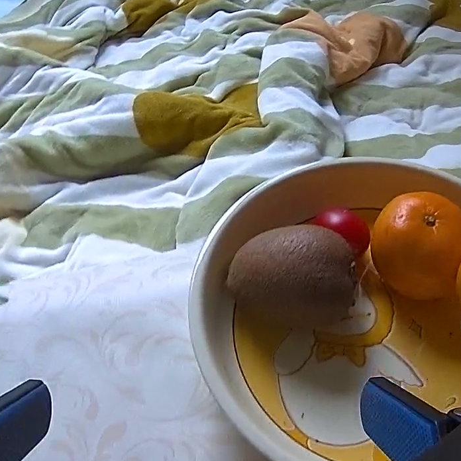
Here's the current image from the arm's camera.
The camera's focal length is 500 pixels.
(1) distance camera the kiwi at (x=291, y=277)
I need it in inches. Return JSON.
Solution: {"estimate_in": 8.9}
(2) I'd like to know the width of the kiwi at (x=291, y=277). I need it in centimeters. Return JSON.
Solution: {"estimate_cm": 6.1}
